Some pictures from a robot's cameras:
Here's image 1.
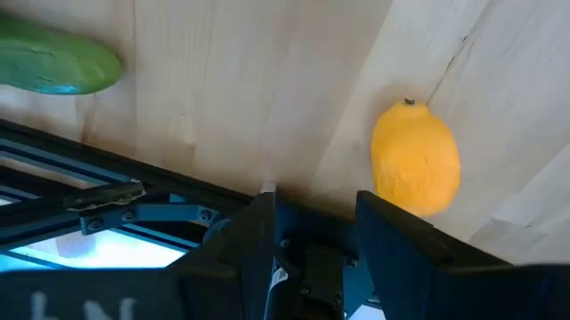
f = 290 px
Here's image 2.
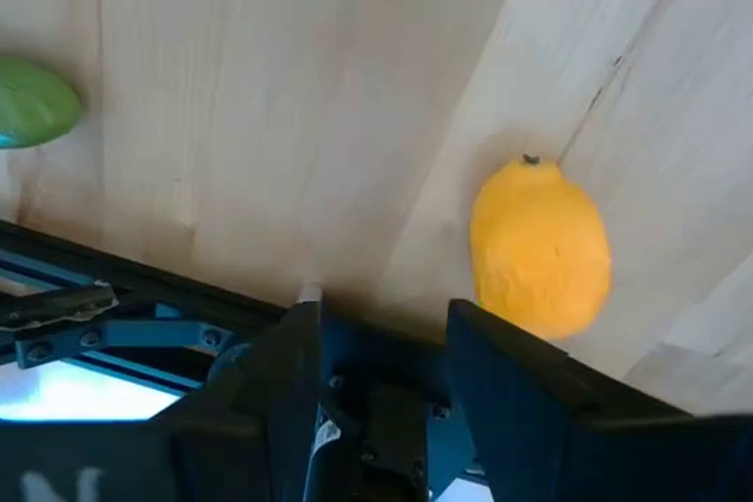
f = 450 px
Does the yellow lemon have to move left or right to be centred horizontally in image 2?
left

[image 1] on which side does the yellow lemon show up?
right

